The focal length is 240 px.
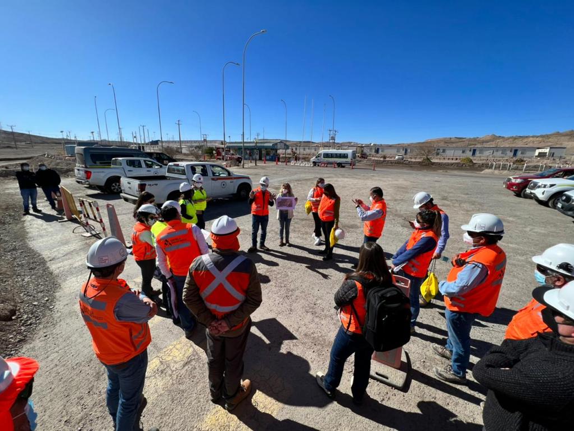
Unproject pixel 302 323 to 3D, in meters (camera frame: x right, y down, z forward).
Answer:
(0.23, 1.62, 3.65)

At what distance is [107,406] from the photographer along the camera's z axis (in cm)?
237

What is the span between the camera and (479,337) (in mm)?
3449

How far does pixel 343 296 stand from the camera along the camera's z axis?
2126mm

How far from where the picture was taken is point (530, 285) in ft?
16.0

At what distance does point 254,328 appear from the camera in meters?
3.55

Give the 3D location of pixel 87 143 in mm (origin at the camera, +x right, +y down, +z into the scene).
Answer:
(-62993, -22814, 77404)

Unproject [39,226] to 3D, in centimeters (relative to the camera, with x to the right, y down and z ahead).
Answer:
(-776, 34, 768)

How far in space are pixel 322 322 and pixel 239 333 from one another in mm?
1790

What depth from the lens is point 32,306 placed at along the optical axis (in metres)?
3.94

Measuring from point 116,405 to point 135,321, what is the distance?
0.91m

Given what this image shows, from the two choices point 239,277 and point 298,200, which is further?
point 298,200

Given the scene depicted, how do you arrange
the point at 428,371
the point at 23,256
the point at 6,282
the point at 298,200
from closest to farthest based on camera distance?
1. the point at 428,371
2. the point at 6,282
3. the point at 23,256
4. the point at 298,200

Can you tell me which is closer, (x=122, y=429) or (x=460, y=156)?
(x=122, y=429)

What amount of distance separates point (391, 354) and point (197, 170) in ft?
31.6

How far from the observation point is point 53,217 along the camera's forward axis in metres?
8.51

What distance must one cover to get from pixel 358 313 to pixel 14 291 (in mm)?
5783

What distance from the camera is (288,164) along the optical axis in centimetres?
4128

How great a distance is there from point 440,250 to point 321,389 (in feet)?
9.14

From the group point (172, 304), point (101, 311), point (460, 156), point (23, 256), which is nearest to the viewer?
point (101, 311)

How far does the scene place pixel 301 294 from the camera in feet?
14.4

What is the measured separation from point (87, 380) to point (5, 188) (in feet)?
54.5

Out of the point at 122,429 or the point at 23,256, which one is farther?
the point at 23,256
